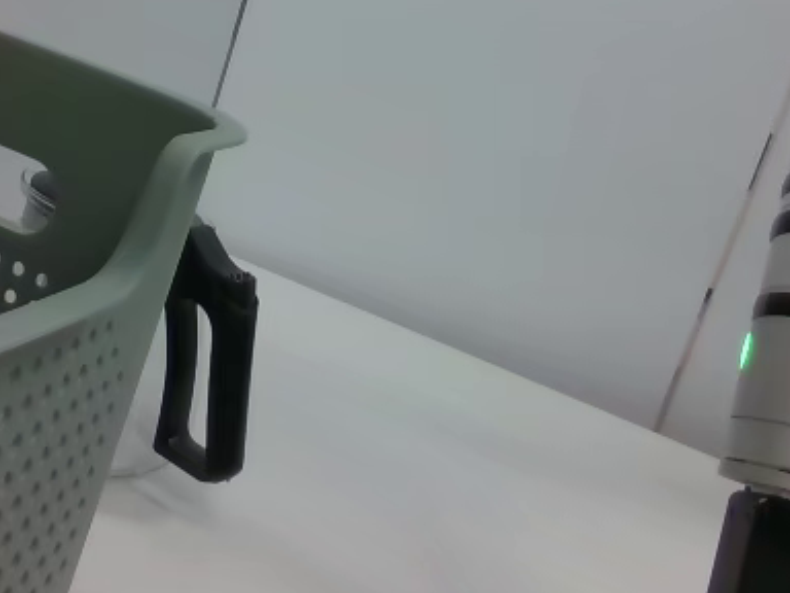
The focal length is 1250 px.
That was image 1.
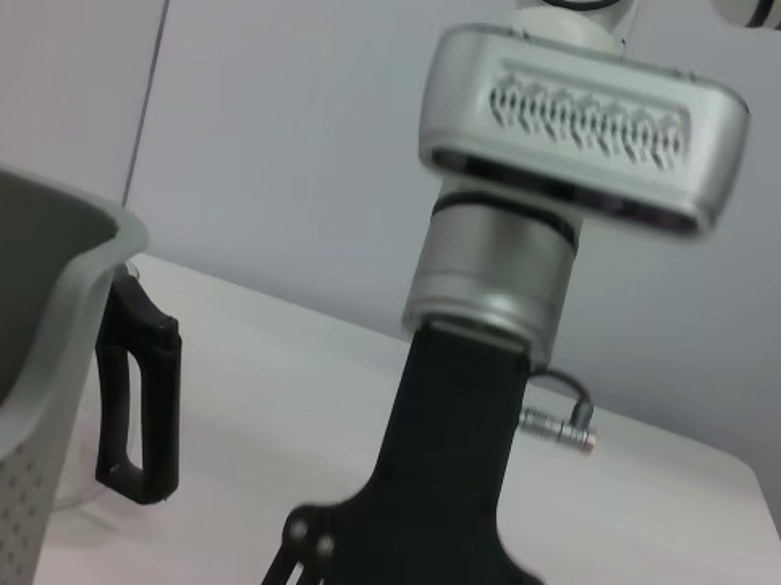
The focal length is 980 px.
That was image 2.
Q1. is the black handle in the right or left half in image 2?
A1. left

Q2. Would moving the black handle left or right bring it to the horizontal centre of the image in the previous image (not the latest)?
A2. right

